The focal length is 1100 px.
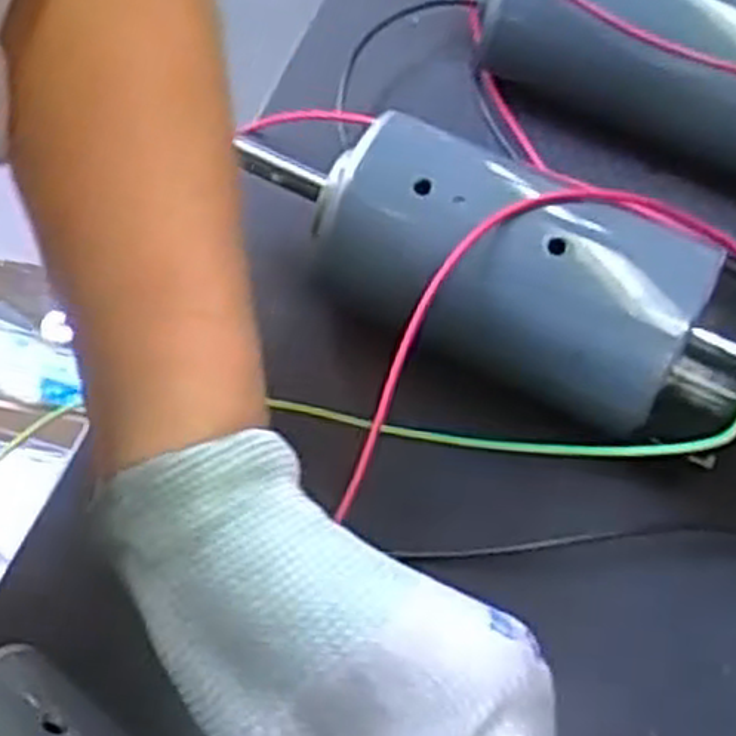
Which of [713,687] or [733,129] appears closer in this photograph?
[713,687]

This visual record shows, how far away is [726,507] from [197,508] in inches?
9.26

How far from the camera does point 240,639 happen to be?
224 mm

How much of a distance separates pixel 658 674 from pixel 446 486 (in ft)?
0.31

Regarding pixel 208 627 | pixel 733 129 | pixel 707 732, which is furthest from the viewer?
pixel 733 129

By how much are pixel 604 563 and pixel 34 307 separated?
60.9cm

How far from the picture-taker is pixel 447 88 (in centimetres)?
52.1

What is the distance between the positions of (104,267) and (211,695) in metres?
0.10

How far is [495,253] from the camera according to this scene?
0.38 m

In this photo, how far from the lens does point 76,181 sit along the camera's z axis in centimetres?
26.4

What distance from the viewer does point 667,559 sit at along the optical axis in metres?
0.39

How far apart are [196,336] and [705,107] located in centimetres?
29.2

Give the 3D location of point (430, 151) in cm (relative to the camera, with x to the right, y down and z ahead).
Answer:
(2.2, -7.6, 39.4)

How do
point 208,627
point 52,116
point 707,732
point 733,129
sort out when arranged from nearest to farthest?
point 208,627 < point 52,116 < point 707,732 < point 733,129

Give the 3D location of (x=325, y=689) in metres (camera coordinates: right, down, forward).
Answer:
(-0.009, 0.065, 0.221)

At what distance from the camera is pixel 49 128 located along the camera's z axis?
0.878 feet

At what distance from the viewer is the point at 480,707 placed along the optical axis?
22.7cm

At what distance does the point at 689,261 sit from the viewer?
1.235 ft

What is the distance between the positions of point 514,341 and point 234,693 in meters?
0.20

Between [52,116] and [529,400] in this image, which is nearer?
[52,116]

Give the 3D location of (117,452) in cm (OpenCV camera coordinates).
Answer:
(-5.7, 1.9, 24.6)

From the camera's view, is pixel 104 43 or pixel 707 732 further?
pixel 707 732

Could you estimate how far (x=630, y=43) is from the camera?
0.46 m
